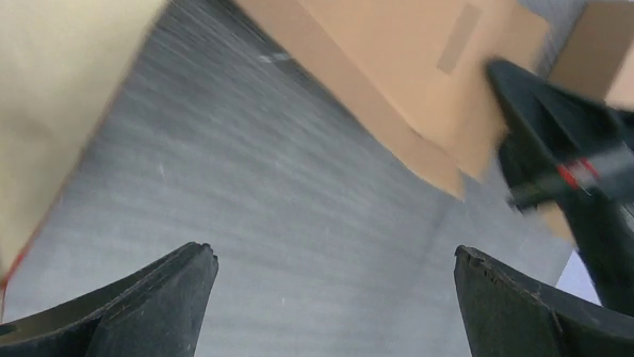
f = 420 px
Q1. Distance of the cardboard at x=607, y=62 from the lens? In centimetres, please.
A1. 39.2 cm

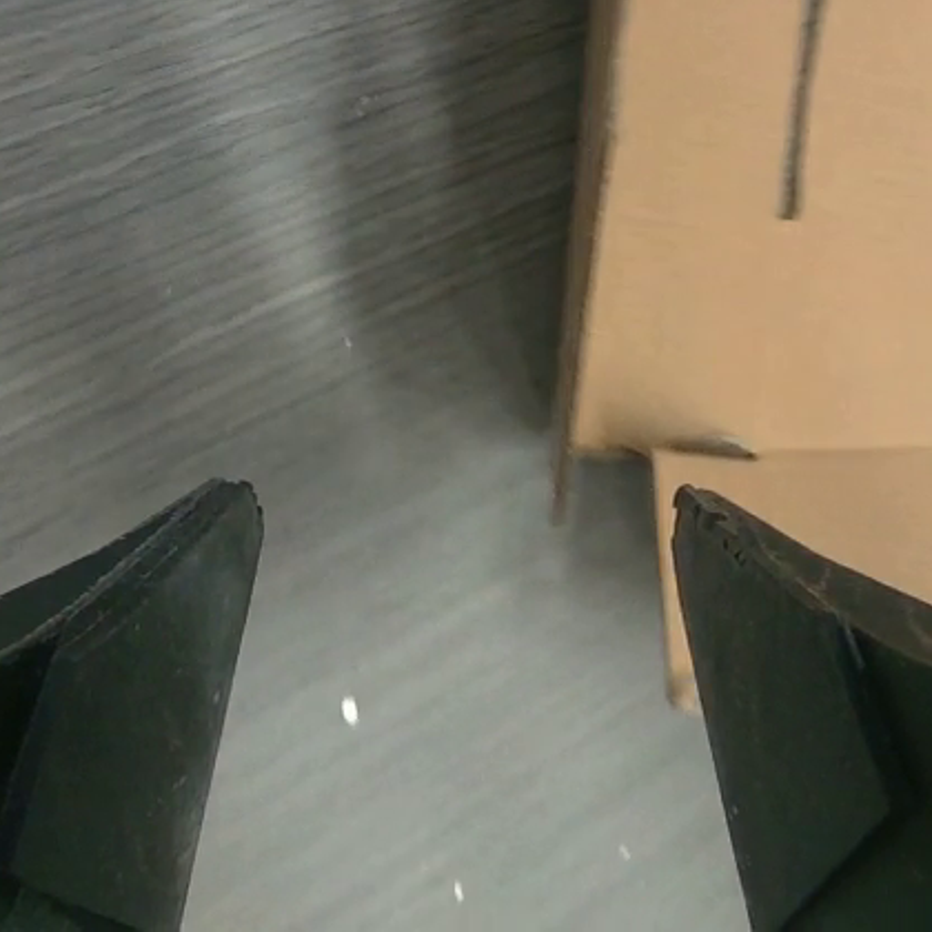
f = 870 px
Q2. Distance of the box at x=884, y=245 from the lens? In centimetres, please.
A2. 23.6 cm

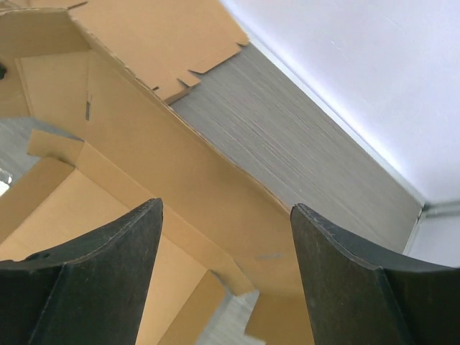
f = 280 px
Q3. Distance of the box at x=96, y=172 from the lens? In centimetres, please.
A3. 39.6 cm

